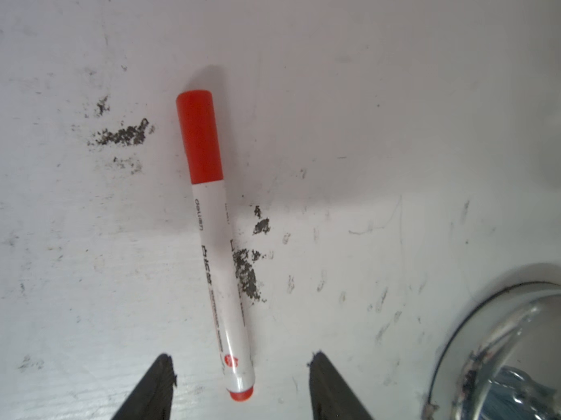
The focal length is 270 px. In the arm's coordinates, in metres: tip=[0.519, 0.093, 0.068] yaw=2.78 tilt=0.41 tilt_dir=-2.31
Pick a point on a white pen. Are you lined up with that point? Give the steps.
White pen: pixel (221, 267)
Going straight down, the gripper lands at: (226, 310)
Gap right in the image ≈ -0.003 m
Gap up in the image ≈ 0.021 m
Image right, in the arm's axes = (cos(yaw), sin(yaw)) = (cos(2.78), sin(2.78)) = (-0.935, 0.354)
Image up, in the arm's axes = (-sin(yaw), cos(yaw)) = (-0.354, -0.935)
Move = gap right * image right + gap up * image up = -0.003 * (-0.935, 0.354) + 0.021 * (-0.354, -0.935) = (-0.005, -0.021) m
New position = tip + move = (0.519, 0.093) + (-0.005, -0.021) = (0.514, 0.072) m
Distance to move = sqrt((-0.005)^2 + (-0.021)^2) = 0.022 m
Lined up (within 0.02 m)? 0.022 >= 0.02, so no
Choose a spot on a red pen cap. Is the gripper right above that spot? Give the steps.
Red pen cap: pixel (200, 136)
Going straight down, the gripper lands at: (226, 310)
Gap right in the image ≈ -0.012 m
Gap up in the image ≈ 0.079 m
Image right, in the arm's axes = (cos(yaw), sin(yaw)) = (cos(2.78), sin(2.78)) = (-0.935, 0.354)
Image up, in the arm's axes = (-sin(yaw), cos(yaw)) = (-0.354, -0.935)
Move = gap right * image right + gap up * image up = -0.012 * (-0.935, 0.354) + 0.079 * (-0.354, -0.935) = (-0.017, -0.078) m
New position = tip + move = (0.519, 0.093) + (-0.017, -0.078) = (0.502, 0.015) m
Distance to move = sqrt((-0.017)^2 + (-0.078)^2) = 0.080 m
Lined up (within 0.02 m)? 0.080 >= 0.02, so no
